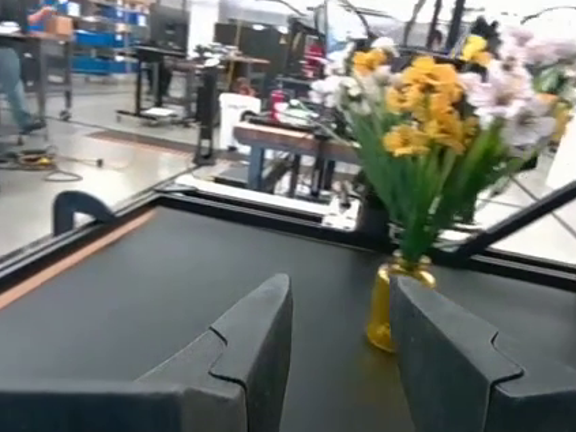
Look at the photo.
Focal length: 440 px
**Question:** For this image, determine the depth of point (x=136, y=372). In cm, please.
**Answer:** 38.4 cm

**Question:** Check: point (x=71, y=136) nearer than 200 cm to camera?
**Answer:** no

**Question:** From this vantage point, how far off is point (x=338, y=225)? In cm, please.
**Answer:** 72.2 cm

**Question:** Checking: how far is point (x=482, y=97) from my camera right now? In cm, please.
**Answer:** 30.8 cm

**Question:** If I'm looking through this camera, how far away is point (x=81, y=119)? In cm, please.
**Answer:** 542.6 cm

